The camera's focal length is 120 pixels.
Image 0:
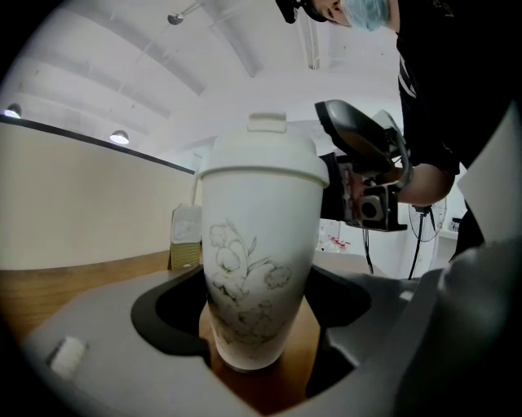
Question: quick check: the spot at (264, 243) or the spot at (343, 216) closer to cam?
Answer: the spot at (264, 243)

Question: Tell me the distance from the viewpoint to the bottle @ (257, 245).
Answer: 0.067m

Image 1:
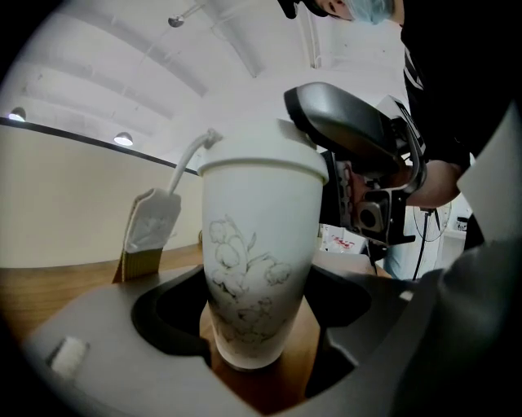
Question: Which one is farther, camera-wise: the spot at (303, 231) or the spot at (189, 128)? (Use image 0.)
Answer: the spot at (189, 128)

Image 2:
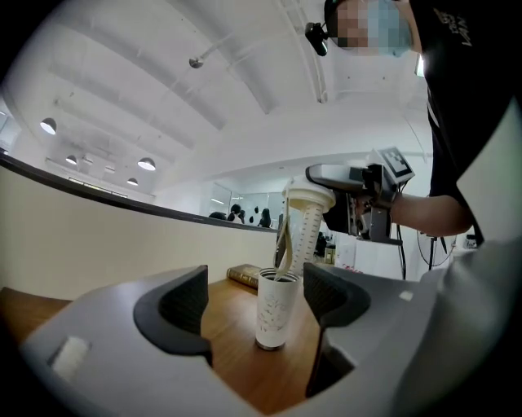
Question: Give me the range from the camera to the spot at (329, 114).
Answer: 1.742m

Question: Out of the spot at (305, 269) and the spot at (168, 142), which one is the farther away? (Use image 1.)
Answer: the spot at (168, 142)

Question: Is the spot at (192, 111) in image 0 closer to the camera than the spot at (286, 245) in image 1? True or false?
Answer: false

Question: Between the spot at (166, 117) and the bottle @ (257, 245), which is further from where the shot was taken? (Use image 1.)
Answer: the spot at (166, 117)

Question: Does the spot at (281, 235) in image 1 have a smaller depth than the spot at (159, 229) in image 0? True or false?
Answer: true

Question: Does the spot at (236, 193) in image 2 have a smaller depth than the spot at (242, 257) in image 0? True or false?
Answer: false

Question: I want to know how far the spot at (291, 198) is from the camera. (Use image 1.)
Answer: 0.069m

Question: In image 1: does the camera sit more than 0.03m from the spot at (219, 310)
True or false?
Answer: true

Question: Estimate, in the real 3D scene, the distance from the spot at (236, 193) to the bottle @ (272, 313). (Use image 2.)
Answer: 4.668m

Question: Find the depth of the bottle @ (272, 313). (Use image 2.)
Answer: 0.180m

